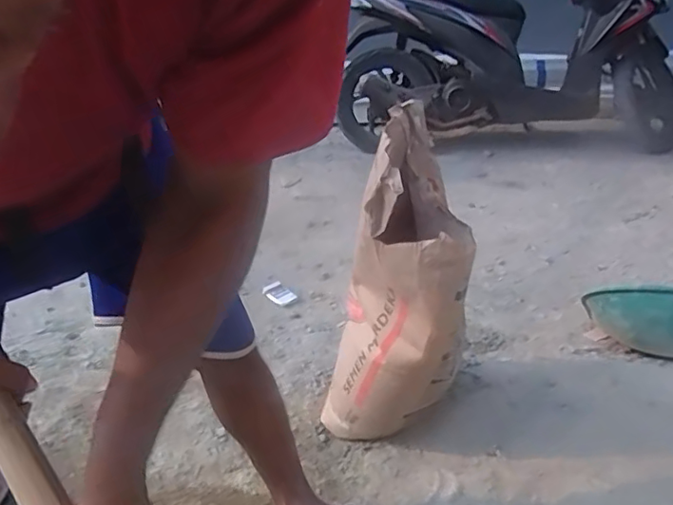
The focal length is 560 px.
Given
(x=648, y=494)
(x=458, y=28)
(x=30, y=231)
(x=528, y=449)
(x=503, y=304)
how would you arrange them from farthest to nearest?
1. (x=458, y=28)
2. (x=503, y=304)
3. (x=528, y=449)
4. (x=648, y=494)
5. (x=30, y=231)

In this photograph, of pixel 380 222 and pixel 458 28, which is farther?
pixel 458 28

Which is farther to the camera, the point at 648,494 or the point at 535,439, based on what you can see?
the point at 535,439

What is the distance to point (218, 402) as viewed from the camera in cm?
89.9

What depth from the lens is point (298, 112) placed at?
36.2 centimetres

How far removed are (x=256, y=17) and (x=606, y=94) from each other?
8.097ft

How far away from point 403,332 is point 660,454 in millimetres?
494

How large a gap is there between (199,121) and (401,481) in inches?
36.77

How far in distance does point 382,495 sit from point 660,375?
66.6 centimetres

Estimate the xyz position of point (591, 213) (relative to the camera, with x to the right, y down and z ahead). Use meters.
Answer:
(0.961, -0.149, 2.111)

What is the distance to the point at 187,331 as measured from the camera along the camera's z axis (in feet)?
1.39

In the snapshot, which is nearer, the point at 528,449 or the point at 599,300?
the point at 528,449

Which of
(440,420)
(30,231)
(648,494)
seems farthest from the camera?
(440,420)

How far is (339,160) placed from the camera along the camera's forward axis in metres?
2.56

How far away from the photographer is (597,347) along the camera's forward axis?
55.20 inches

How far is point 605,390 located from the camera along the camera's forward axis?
1208 mm

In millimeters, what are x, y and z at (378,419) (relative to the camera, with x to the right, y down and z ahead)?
(84, 331, 1111)

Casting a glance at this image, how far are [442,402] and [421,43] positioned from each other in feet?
5.60

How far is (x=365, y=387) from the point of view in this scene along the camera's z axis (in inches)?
42.80

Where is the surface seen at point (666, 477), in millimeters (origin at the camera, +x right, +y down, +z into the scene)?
(542, 371, 921)

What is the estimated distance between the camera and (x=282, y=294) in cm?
177.1

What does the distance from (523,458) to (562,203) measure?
1.41 metres

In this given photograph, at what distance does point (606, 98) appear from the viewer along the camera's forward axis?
7.805 feet
